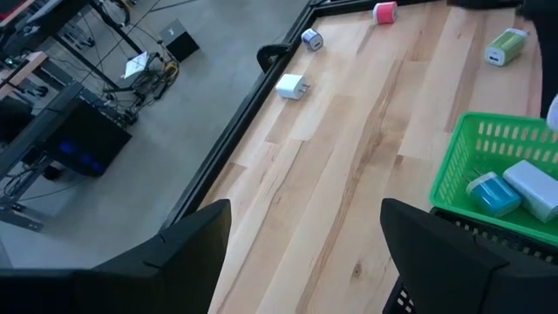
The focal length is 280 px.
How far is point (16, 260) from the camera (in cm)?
234.0
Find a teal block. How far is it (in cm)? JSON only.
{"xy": [493, 194], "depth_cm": 26.3}
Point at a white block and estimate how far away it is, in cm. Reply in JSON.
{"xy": [534, 187], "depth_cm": 24.6}
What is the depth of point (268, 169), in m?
0.449
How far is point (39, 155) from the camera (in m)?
2.459
